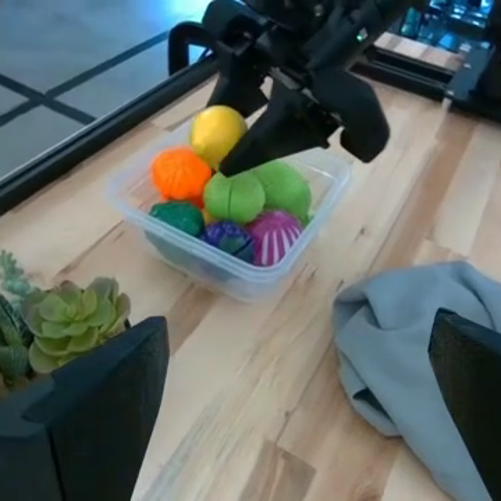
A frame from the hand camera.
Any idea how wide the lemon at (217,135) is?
4.2 centimetres
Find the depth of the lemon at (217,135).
32.3 centimetres
